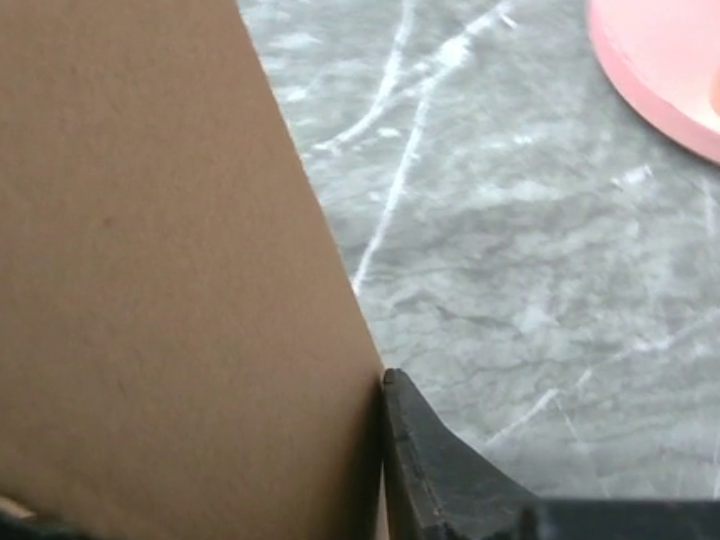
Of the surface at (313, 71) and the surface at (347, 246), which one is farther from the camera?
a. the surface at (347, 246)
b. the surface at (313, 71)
b. the surface at (313, 71)
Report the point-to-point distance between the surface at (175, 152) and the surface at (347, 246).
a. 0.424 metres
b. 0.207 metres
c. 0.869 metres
b. 0.207 metres
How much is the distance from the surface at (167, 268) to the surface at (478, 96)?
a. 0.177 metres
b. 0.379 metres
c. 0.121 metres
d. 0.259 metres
d. 0.259 metres
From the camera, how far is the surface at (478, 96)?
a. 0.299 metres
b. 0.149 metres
a. 0.299 metres
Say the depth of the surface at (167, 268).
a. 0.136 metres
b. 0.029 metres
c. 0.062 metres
c. 0.062 metres
